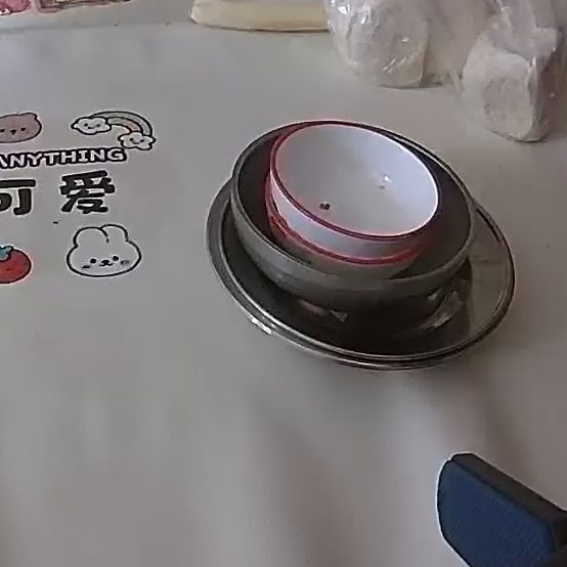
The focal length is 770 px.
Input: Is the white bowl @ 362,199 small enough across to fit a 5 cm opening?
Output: No.
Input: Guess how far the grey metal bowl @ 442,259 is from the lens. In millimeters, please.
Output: 359 mm from the camera.
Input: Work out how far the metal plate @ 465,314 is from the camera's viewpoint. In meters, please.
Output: Depth: 0.38 m.
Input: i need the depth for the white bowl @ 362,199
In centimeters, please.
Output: It's about 38 cm away.
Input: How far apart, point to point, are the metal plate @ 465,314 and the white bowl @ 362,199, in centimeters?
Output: Roughly 8 cm in a straight line.
